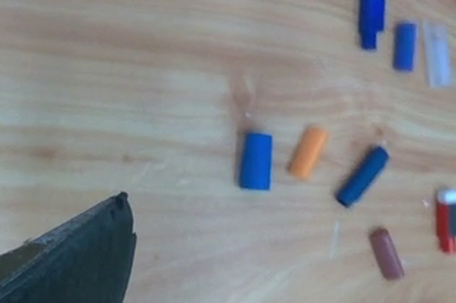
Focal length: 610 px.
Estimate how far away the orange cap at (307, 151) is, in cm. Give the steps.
True size ~ 3.2 cm
Opposite edges: (296, 177), (319, 127)
Apparent size = sqrt((319 - 296)**2 + (177 - 127)**2) = 55 px
Depth = focal length * true size / apparent size = 610 * 3.2 / 55 = 35.5 cm
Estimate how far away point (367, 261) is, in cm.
37.3
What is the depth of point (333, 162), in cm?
36.3
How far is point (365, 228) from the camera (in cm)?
37.3
